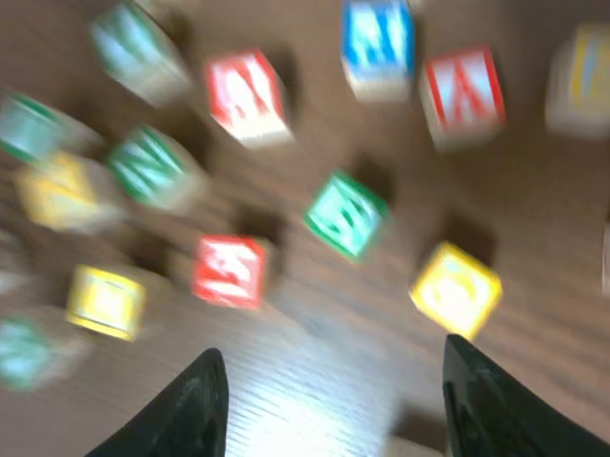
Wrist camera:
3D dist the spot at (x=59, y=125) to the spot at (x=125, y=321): 112 mm.
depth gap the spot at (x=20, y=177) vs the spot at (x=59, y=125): 35 mm.
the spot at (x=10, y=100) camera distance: 265 mm.
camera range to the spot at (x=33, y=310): 231 mm.
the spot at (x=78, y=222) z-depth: 234 mm.
